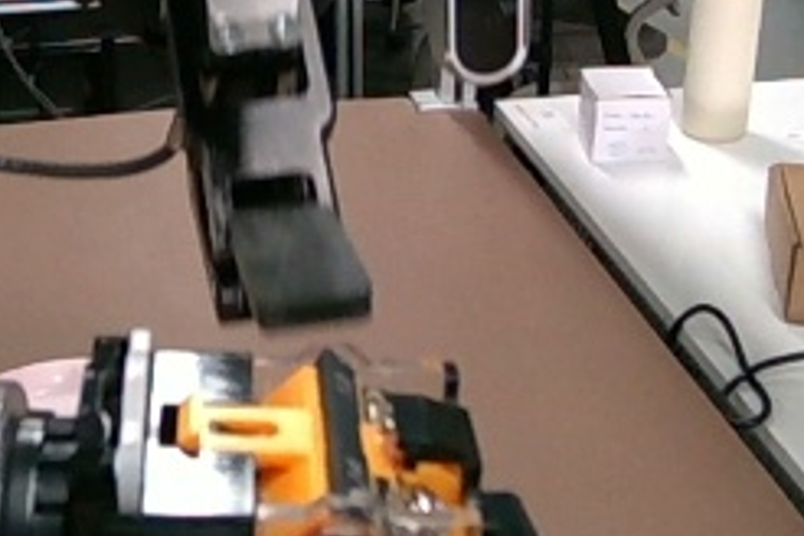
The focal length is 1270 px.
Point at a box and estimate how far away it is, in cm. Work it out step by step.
Location: (625, 106)
Opposite edges: (624, 70), (624, 161)
Span in pixels = 161 - 70 = 91 px
True span ≈ 9.6 cm
Depth = focal length × true span / span in pixels = 1270 × 9.6 / 91 = 134.0 cm
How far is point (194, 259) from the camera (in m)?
1.09
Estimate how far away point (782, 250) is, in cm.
101.9
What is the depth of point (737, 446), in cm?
83.6
